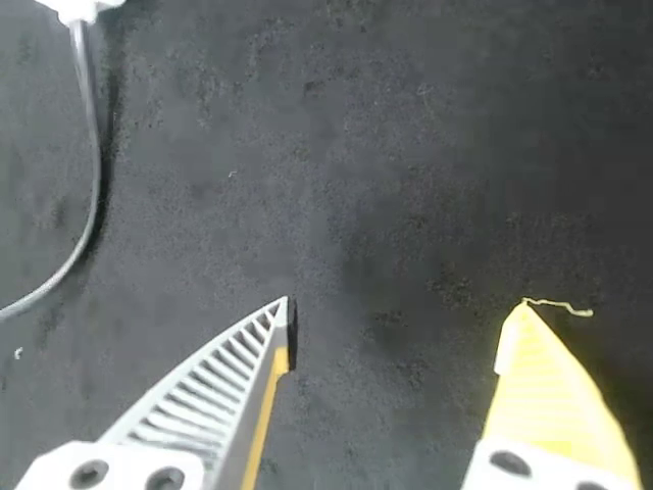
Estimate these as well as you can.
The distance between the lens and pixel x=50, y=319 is 8.8 inches.
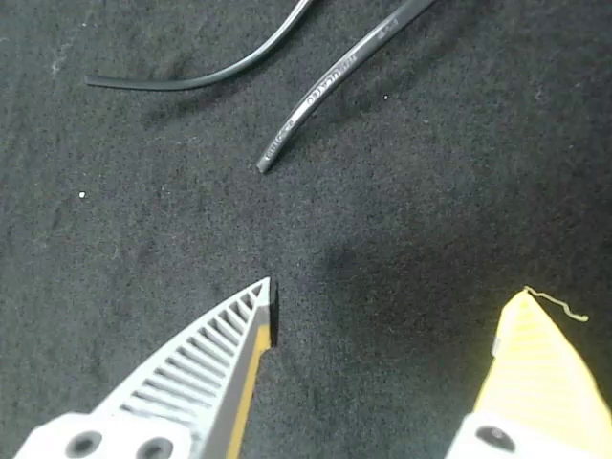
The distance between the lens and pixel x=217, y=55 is 7.2 inches.
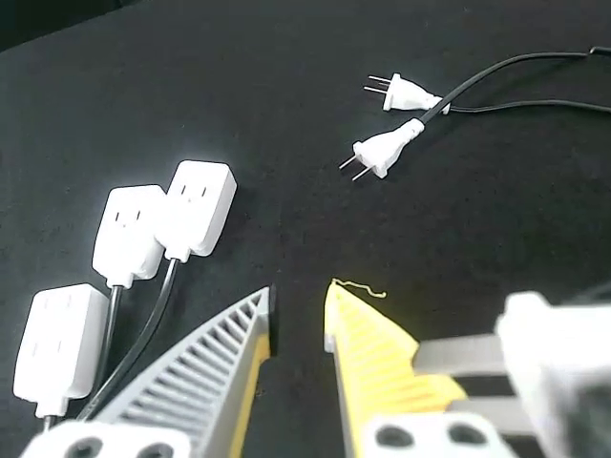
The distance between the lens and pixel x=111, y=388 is 9.2 inches.
